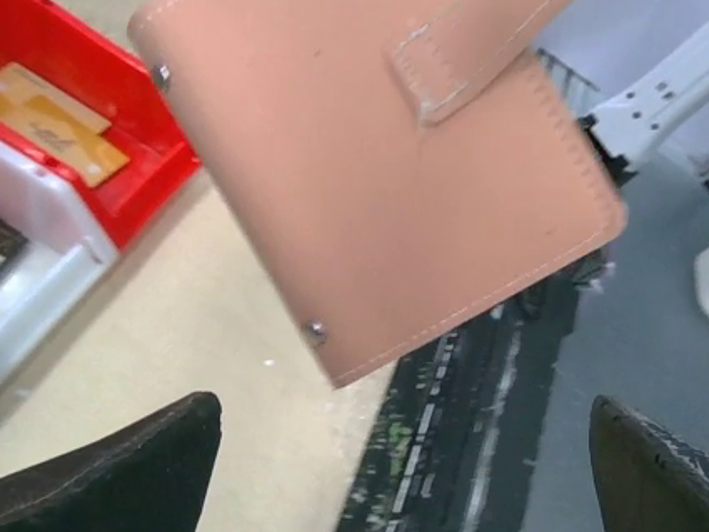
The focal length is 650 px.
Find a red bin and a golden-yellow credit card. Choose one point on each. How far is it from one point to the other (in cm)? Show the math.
Red bin: at (84, 37), depth: about 47.5 cm
Golden-yellow credit card: at (50, 130), depth: about 50.3 cm
Difference in the image plane: about 7.4 cm
Depth difference = 50.3 - 47.5 = 2.8 cm
Distance = sqrt(difference in the image plane^2 + depth difference^2) = sqrt(7.4^2 + 2.8^2) = 7.9 cm
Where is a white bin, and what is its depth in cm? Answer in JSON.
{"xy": [17, 254], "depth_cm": 44.9}
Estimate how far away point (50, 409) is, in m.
0.426
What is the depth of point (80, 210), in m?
0.428
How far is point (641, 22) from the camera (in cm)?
80.9
